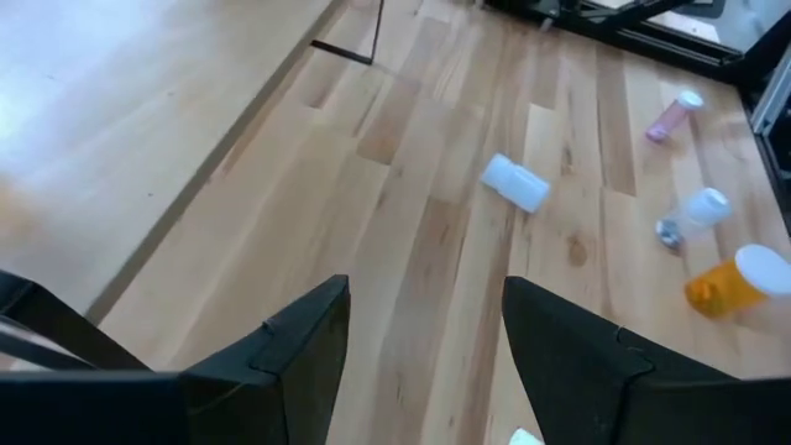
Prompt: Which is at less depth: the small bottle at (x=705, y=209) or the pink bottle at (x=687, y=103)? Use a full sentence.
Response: Looking at the small bottle at (x=705, y=209) and the pink bottle at (x=687, y=103), what sits nearer the lens is the small bottle.

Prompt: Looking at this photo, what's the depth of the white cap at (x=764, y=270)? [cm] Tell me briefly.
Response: The white cap at (x=764, y=270) sits 32.4 cm from the camera.

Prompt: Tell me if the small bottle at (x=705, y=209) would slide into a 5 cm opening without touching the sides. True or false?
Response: True

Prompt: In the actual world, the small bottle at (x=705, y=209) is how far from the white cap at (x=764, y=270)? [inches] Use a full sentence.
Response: The straight-line distance between the small bottle at (x=705, y=209) and the white cap at (x=764, y=270) is 2.7 in.

